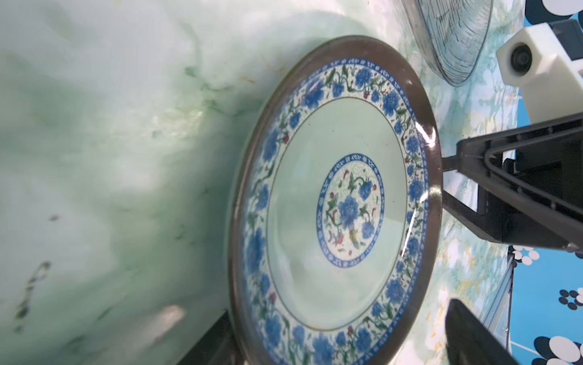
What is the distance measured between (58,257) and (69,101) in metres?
0.035

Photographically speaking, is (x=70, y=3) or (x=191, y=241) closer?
(x=70, y=3)

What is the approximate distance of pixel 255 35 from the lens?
99 millimetres

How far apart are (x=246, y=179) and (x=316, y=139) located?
0.042m

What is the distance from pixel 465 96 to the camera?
0.225 meters

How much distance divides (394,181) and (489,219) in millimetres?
79

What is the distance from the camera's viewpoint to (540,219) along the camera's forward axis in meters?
0.128

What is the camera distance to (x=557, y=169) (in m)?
0.128

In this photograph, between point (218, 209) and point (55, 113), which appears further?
point (218, 209)

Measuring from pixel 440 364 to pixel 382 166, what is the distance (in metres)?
0.249

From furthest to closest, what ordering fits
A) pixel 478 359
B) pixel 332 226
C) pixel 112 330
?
1. pixel 332 226
2. pixel 112 330
3. pixel 478 359

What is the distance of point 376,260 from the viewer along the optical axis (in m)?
0.149

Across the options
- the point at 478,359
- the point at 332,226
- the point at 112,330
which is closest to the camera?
the point at 478,359

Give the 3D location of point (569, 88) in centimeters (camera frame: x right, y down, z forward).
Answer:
(17.9, -5.6, 14.0)

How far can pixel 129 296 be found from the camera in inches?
3.59

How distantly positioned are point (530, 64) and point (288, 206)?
0.187 meters

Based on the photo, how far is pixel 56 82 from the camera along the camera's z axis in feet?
0.242

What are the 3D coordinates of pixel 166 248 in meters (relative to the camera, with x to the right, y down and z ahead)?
(-0.036, 0.018, 0.094)

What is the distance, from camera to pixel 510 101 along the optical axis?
0.340m

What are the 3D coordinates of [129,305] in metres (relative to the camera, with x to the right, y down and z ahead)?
(-0.044, 0.032, 0.092)

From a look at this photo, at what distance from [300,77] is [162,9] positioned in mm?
42

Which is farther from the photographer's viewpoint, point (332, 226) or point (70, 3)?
point (332, 226)

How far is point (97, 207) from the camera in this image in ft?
0.272
